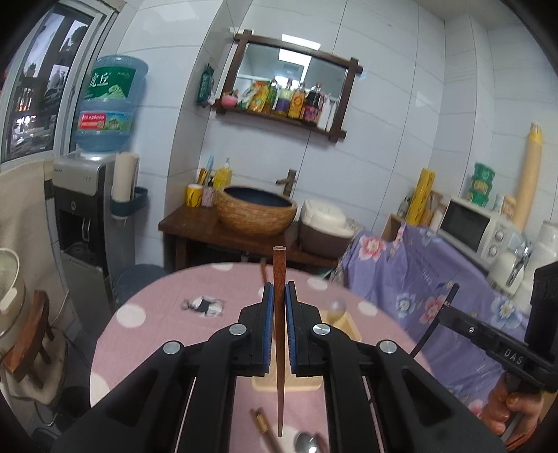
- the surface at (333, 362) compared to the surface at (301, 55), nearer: the surface at (333, 362)
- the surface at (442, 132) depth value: 105.2 centimeters
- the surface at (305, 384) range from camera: 31.8 centimeters
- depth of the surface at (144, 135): 71.0 centimeters
